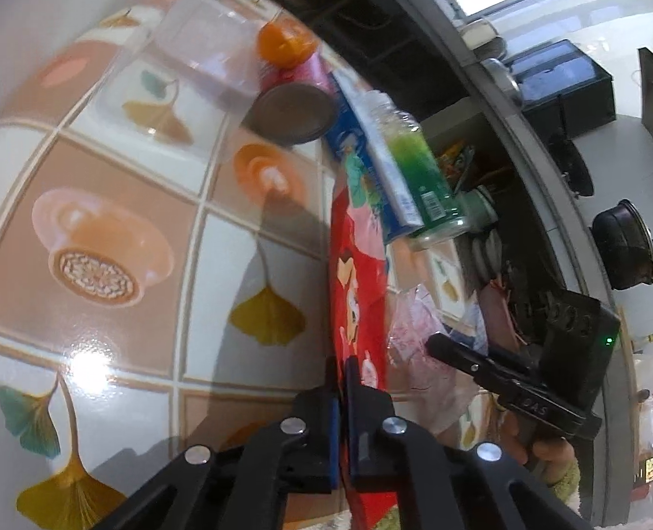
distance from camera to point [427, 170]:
34.5 cm
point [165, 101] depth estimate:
16.3 cm
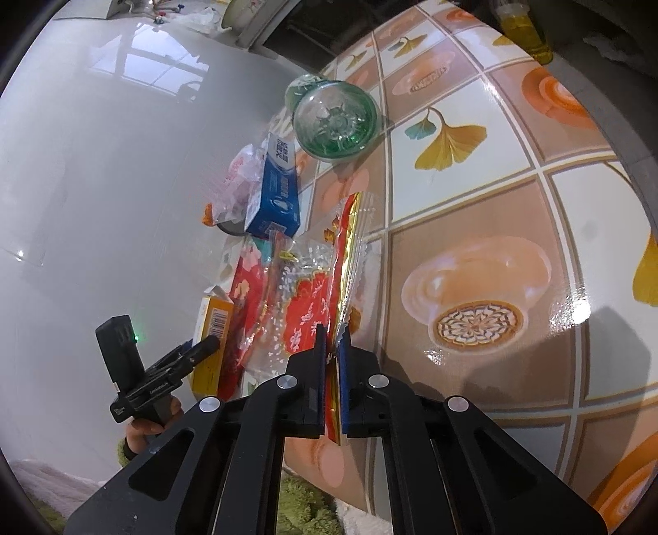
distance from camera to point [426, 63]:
16.7 cm
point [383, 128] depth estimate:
18.9 cm
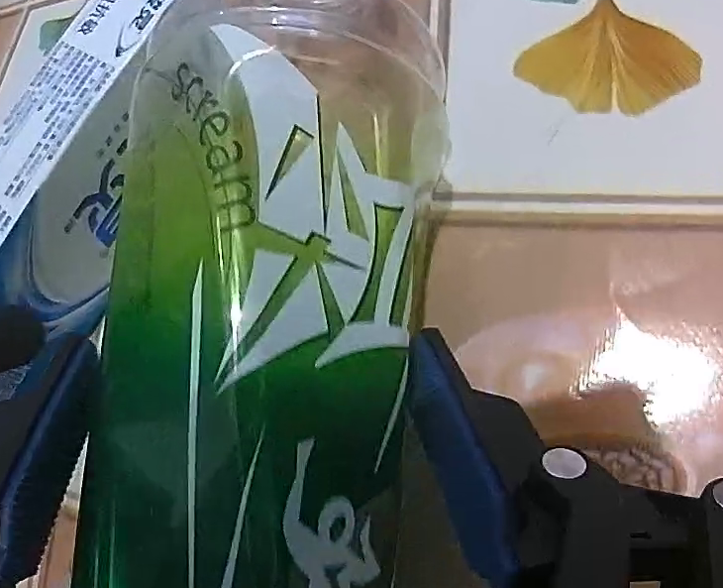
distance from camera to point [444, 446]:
9.8 cm
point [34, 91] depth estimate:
14.6 cm
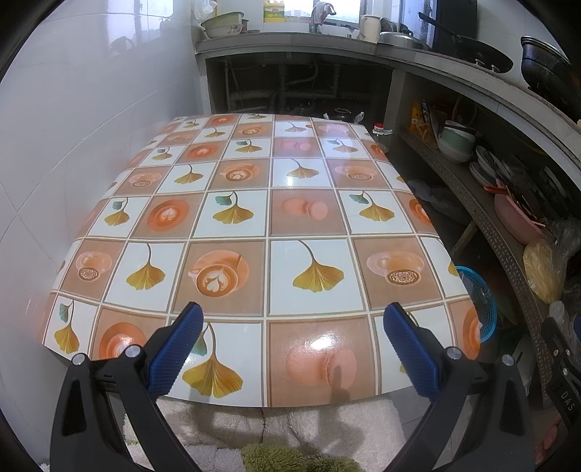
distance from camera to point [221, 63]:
108.2 cm
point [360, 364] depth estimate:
16.5 cm
